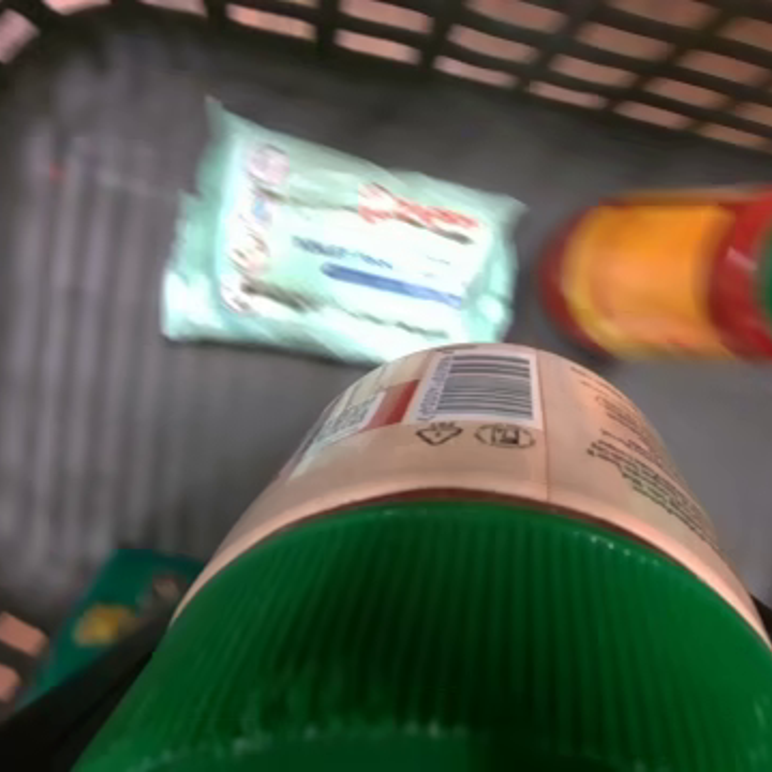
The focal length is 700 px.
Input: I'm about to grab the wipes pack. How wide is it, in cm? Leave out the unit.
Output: 7
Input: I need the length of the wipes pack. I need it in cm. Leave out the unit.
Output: 12
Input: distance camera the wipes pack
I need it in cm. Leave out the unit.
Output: 24
